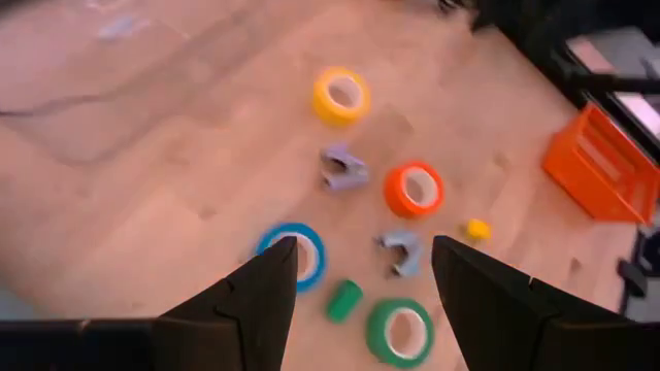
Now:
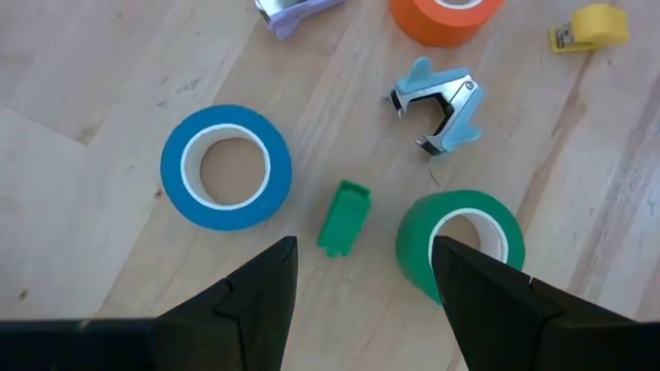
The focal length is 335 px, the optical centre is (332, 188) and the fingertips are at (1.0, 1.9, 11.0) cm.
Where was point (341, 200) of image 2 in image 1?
[346, 289]
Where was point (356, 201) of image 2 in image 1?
[354, 290]
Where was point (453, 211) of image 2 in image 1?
[401, 309]
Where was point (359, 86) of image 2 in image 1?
[363, 228]
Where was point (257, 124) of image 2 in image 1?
[314, 237]
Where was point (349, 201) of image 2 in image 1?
[352, 291]
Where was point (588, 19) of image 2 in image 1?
[474, 226]
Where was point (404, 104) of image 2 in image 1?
[387, 245]
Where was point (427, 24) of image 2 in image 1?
[403, 208]
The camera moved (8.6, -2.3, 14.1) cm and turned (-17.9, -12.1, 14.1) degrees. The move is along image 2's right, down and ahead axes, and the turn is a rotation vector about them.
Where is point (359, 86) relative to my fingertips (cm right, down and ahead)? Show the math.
Match in image 1: (363, 228)
Lens distortion: small
Corrected for the turn = (363, 228) rotated by (17.9, 12.1, -14.1) degrees = (434, 104)
Disparity in x = 434 − 359 = 75 px
Pixels from centre = 434 − 332 = 102 px
Depth = (focal length × move right − pixels from centre × move ahead) / disparity = (335 × 8.6 − 102 × 14.1) / 75 = (2881 − 1438.2) / 75 = 1442.8 / 75 = 19.2 cm
Right of the camera = (x − centre x) × depth / focal length = (359 − 332) × 19.2 / 335 = 1.5 cm
Down from the camera = (y − centre y) × depth / focal length = (86 − 188) × 19.2 / 335 = -5.8 cm
From the fingertips = (right, down, depth) − fingertips = (1.5, -5.8, 19.2) − (1.0, 1.9, 11.0) = (0.5, -7.7, 8.2) cm
Between the fingers? no
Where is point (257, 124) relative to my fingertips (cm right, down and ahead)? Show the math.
Match in image 1: (314, 237)
Lens distortion: small
Corrected for the turn = (314, 237) rotated by (17.9, 12.1, -14.1) degrees = (385, 126)
Disparity in x = 385 − 257 = 128 px
Pixels from centre = 385 − 332 = 53 px
Depth = (focal length × move right − pixels from centre × move ahead) / disparity = (335 × 8.6 − 53 × 14.1) / 128 = (2881 − 747.3) / 128 = 2133.7 / 128 = 16.7 cm
Right of the camera = (x − centre x) × depth / focal length = (257 − 332) × 16.7 / 335 = -3.7 cm
Down from the camera = (y − centre y) × depth / focal length = (124 − 188) × 16.7 / 335 = -3.2 cm
From the fingertips = (right, down, depth) − fingertips = (-3.7, -3.2, 16.7) − (1.0, 1.9, 11.0) = (-4.7, -5.1, 5.7) cm
Between the fingers? no
